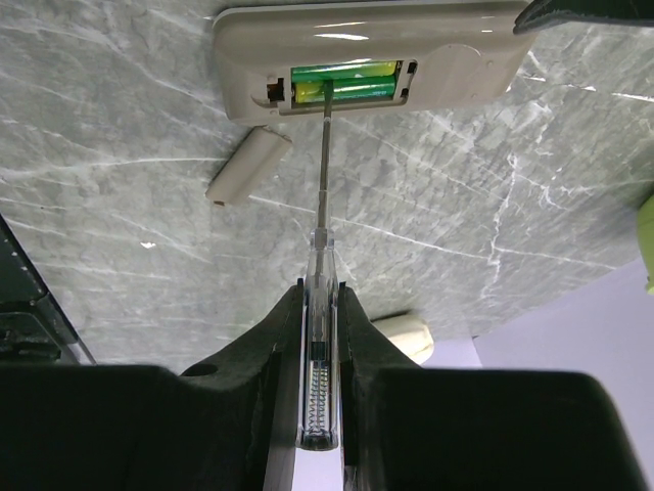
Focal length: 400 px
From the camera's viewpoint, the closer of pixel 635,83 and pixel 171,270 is pixel 635,83.
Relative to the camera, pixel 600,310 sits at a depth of 0.64 m.
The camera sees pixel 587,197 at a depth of 0.36 m.
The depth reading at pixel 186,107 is 0.18 m.
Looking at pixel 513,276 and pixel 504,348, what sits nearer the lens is pixel 513,276.
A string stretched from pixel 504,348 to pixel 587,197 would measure 0.54 m.
